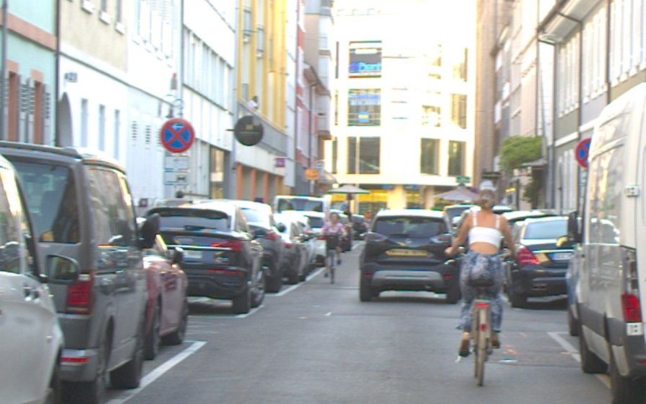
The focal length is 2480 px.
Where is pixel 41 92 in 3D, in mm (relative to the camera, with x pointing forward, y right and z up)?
(37441, -4260, 1646)

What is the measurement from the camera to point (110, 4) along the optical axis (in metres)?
46.0

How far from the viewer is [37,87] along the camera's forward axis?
3741cm

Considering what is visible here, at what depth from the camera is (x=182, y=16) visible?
59807mm

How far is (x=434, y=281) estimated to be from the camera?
4172 centimetres

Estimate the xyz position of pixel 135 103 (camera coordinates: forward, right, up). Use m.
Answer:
(49.68, -3.77, 1.95)

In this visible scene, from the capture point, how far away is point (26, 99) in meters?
35.5

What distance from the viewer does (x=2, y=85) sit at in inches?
1364

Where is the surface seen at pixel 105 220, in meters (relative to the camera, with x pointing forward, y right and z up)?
(17.65, -1.55, -0.13)

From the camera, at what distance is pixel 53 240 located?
14.5 m

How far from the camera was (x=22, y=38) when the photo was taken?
1403 inches

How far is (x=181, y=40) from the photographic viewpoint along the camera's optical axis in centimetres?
5960
